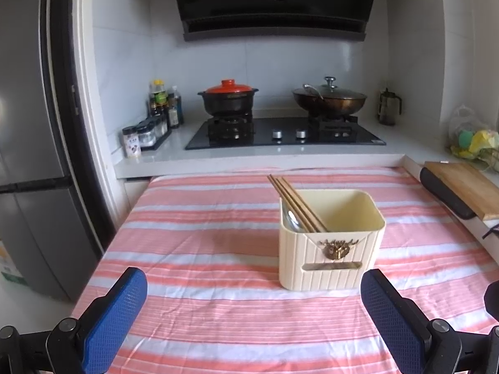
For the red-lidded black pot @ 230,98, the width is 19.5 centimetres.
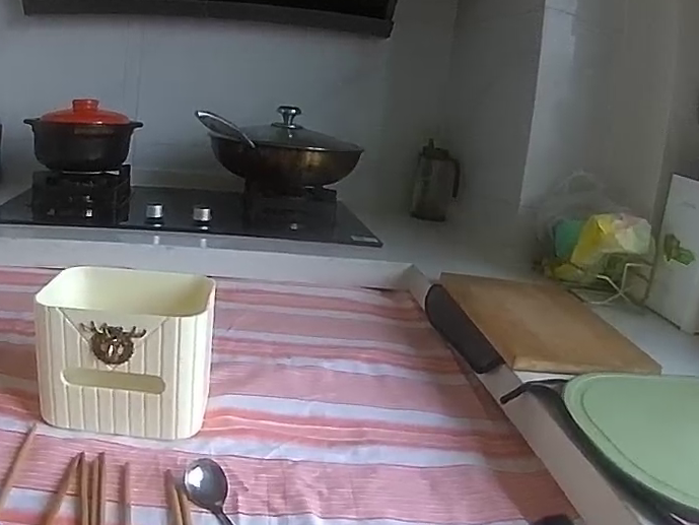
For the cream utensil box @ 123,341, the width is 15.9 centimetres.
